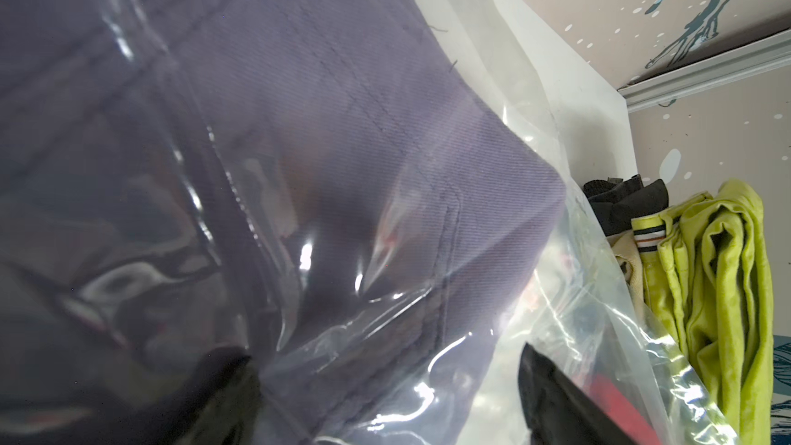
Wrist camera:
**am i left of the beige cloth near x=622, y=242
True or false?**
True

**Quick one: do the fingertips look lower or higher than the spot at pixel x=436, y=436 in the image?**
In the image, the fingertips appear higher than the spot at pixel x=436, y=436.

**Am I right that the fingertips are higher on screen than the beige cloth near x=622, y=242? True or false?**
False.

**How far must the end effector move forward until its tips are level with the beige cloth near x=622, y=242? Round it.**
That'd be 18 cm.

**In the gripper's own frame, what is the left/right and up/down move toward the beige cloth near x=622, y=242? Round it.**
Shift 22 cm to the right and 8 cm down.

